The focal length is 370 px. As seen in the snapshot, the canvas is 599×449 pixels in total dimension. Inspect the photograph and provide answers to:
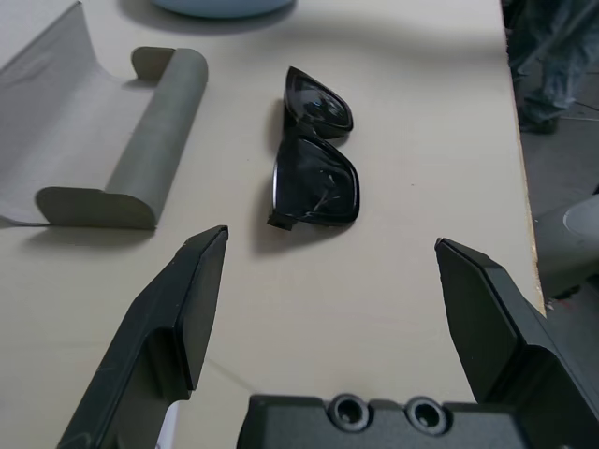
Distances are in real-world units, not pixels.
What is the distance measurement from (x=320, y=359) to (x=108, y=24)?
0.37 m

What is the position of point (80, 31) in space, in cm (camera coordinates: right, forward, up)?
(-14.6, 24.6, 13.1)

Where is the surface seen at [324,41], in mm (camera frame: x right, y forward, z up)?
(25, 363, 183)

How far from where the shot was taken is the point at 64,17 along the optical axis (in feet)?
0.75

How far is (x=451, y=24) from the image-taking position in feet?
1.27

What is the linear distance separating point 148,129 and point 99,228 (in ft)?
0.20

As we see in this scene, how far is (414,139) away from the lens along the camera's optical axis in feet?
0.85

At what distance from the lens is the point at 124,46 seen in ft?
1.06

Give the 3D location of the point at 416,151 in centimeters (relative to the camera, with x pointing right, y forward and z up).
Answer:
(7.9, 24.9, 5.1)

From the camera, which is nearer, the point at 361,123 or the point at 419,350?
the point at 419,350

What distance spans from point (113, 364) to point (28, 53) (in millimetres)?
215

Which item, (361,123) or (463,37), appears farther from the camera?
(463,37)

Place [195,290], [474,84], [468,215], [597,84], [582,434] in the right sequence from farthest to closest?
[597,84] → [474,84] → [468,215] → [195,290] → [582,434]

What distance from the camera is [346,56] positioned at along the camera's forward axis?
1.130 ft

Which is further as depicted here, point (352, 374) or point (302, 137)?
point (302, 137)

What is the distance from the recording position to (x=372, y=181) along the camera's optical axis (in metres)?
0.23

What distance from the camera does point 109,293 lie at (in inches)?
6.48

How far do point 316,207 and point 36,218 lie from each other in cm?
14.5

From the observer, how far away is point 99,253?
0.589 ft

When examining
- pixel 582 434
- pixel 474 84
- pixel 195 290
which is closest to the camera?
pixel 582 434

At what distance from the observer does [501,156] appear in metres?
0.25

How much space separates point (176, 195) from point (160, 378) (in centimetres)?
14.1

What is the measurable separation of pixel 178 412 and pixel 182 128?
16.3 centimetres
